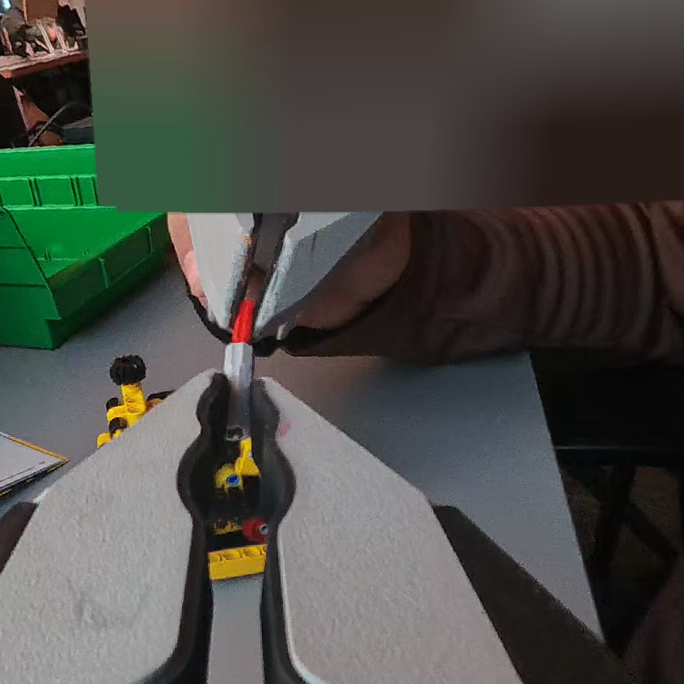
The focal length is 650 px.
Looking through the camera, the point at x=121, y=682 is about 6 cm away.
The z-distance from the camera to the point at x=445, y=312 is 36 cm.
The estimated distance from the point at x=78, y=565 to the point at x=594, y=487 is 100 cm.
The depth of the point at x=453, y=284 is 35 cm.
